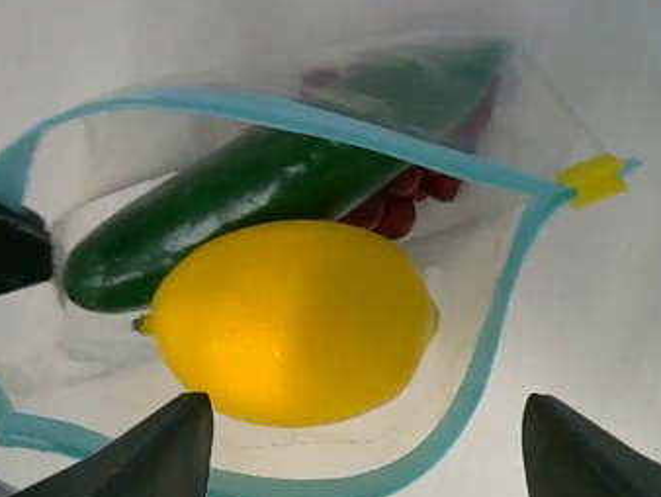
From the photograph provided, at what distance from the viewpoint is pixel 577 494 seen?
0.355ft

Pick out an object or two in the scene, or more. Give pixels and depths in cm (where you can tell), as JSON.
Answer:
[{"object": "yellow lemon", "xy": [292, 323], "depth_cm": 20.9}, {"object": "yellow slider", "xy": [595, 182]}]

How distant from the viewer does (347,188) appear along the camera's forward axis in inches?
9.61

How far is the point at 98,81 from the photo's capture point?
402 millimetres

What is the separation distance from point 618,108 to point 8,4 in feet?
1.027

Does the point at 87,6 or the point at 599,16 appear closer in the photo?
the point at 599,16

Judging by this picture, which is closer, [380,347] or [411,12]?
[380,347]

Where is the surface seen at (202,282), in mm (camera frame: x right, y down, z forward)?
(-36, 10, 218)

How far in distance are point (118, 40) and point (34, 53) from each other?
2.06 inches

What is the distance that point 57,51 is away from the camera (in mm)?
410

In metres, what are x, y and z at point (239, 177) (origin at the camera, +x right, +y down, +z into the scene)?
(-0.028, -0.021, 0.240)

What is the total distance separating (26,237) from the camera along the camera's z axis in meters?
0.185

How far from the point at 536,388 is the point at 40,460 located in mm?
281

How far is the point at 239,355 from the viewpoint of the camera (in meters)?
0.210

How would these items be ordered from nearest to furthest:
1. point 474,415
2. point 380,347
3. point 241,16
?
point 380,347
point 474,415
point 241,16

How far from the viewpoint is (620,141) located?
31.2 cm

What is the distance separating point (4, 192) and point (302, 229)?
8.0 centimetres

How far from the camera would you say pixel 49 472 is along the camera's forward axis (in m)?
0.431
